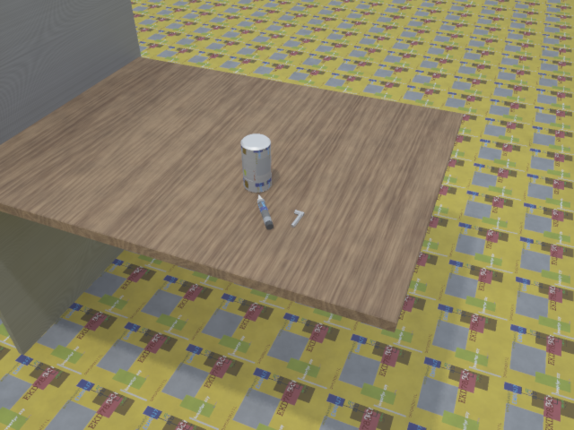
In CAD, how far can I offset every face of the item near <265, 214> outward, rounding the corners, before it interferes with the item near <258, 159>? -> Approx. 16 millimetres
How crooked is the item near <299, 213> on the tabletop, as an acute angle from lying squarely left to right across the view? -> Approx. 64 deg
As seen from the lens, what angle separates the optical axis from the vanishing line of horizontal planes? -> Approx. 39 deg
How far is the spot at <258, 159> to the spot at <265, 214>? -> Approx. 124 millimetres
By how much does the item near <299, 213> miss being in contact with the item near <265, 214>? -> Approx. 37 millimetres
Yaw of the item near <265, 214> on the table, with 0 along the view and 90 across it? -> Approx. 14 deg
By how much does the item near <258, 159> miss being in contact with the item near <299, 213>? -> Approx. 101 millimetres
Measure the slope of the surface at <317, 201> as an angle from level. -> Approx. 0 deg
